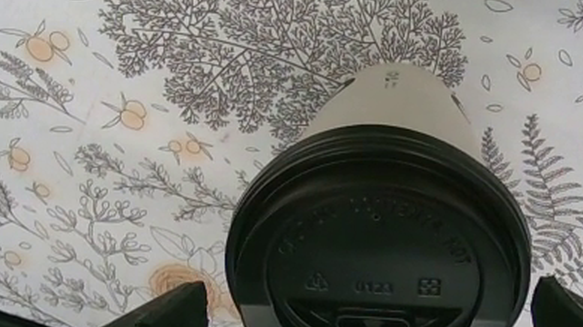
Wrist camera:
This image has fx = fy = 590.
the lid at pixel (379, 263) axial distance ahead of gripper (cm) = 1
